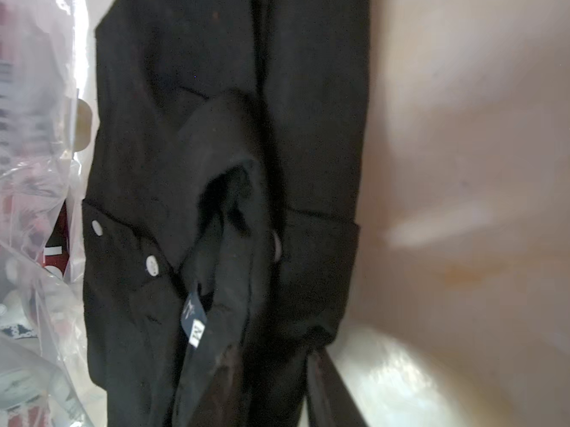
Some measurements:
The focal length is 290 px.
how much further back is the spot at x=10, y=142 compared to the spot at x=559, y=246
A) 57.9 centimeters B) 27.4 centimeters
A

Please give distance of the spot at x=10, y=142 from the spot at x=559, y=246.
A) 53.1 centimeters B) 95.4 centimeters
B

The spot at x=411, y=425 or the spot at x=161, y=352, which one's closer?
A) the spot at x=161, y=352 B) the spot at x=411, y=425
B

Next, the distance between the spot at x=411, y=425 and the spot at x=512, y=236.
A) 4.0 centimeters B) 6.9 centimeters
B

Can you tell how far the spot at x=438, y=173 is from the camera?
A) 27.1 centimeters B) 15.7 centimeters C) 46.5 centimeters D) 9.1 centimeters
D

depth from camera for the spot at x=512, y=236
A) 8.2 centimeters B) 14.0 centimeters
A

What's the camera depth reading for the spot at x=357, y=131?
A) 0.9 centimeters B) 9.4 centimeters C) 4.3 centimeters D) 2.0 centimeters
B

